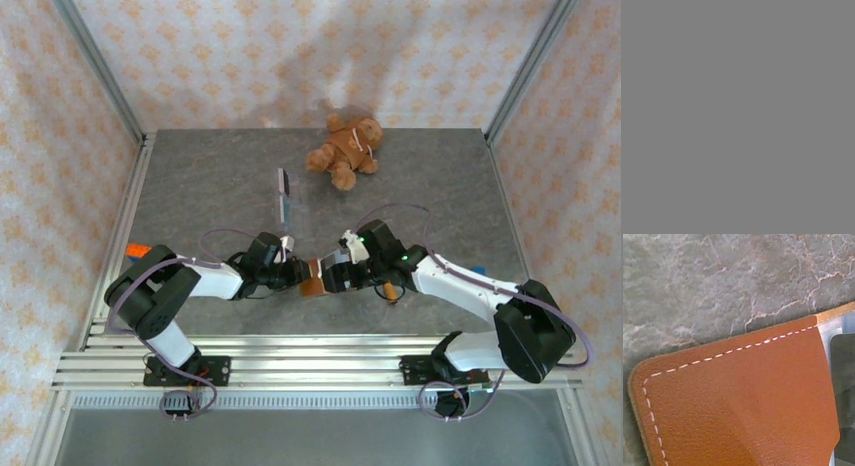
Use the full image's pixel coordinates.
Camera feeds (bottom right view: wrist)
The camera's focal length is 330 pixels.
The table @ (688, 257) lies at a distance from the card holder @ (730, 416) of about 39 millimeters.
In this image, the depth of the table @ (688, 257) is roughly 79 millimeters.
Relative to the camera, the card holder @ (730, 416) sits at a depth of 83 millimeters.
